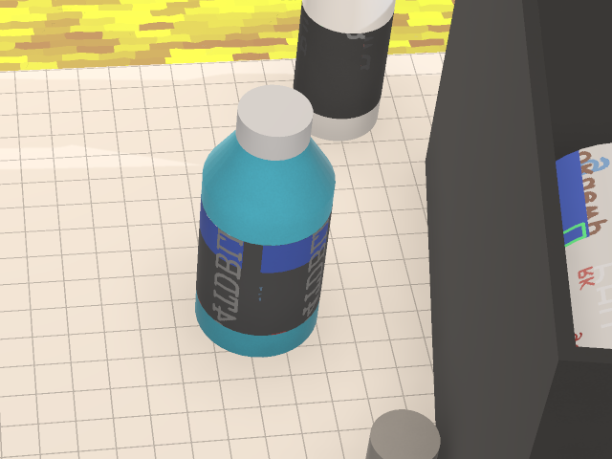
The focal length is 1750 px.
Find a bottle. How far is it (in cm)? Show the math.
Location: (264, 228)
Edges: (200, 213), (329, 229)
Size in the image = √((329 - 200)² + (229 - 213)²) = 130 px
Real size ≈ 5.4 cm
Distance from the camera = focal length · real size / size in the image = 1750 · 5.4 / 130 = 72.7 cm
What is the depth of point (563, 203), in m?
0.692
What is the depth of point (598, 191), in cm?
68.6
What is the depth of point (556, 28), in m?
0.783
